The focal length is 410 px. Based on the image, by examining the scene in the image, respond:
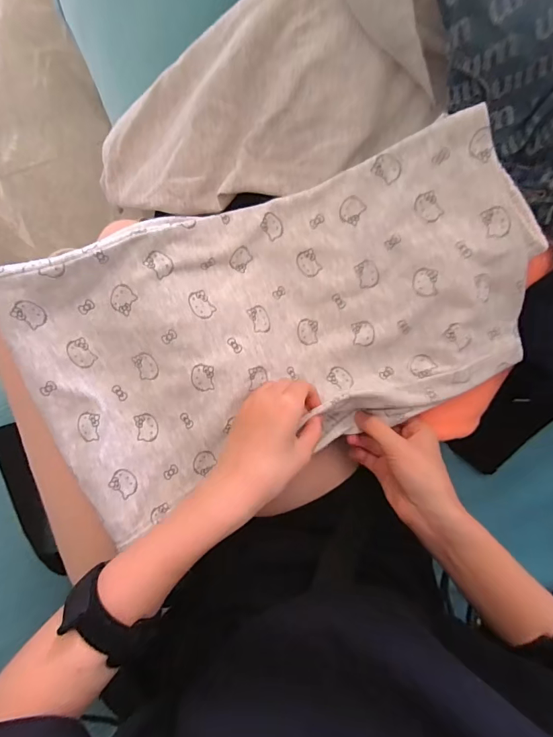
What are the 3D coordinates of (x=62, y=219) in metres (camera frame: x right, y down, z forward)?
(-0.440, -0.305, 0.812)

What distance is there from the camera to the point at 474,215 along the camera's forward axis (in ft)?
1.138

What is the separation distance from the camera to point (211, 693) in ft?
0.909

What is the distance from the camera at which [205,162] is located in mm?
429

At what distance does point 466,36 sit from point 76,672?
1.682 feet

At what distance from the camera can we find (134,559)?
0.275 metres

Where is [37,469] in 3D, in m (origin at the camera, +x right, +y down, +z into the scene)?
(-0.232, 0.098, 0.386)

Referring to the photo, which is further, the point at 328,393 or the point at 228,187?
the point at 228,187

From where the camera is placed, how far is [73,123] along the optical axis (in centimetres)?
80.0

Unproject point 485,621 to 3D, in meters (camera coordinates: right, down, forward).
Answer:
(0.165, 0.201, 0.340)

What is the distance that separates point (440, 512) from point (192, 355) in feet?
0.785

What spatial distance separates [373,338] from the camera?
37.2 centimetres

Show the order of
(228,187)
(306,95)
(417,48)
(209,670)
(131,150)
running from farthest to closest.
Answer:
(131,150) > (228,187) > (306,95) > (417,48) > (209,670)

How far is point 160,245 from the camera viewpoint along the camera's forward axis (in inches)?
13.06

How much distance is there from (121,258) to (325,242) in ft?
0.589

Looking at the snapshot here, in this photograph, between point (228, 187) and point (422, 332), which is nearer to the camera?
point (422, 332)

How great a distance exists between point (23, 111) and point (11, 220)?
218mm

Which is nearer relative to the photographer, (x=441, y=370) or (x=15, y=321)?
(x=15, y=321)

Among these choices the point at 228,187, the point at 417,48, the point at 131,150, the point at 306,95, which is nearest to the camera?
the point at 417,48

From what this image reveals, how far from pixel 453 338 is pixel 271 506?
23.1cm

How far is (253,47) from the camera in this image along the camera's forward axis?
36.1 cm

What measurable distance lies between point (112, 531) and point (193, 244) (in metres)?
0.251

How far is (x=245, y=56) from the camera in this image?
36.7 cm
